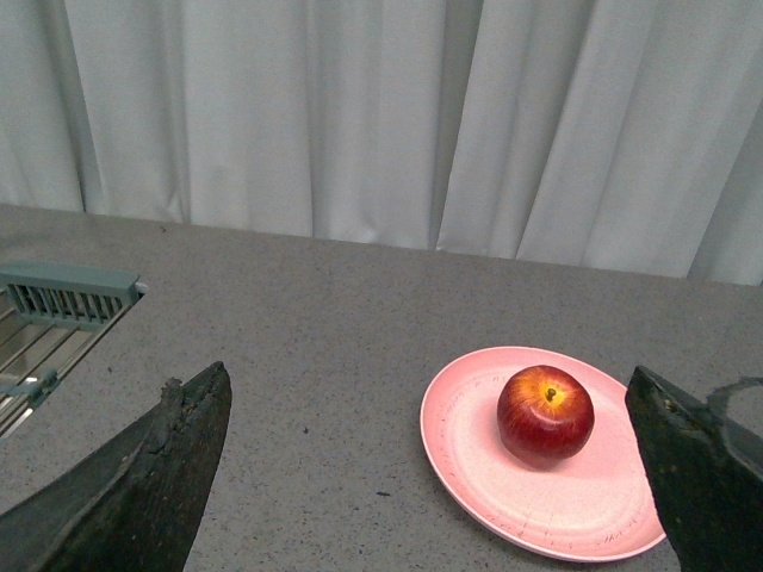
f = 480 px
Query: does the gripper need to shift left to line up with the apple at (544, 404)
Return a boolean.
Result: false
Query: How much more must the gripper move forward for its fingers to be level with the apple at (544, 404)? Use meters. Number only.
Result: 0.213
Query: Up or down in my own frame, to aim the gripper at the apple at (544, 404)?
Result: down
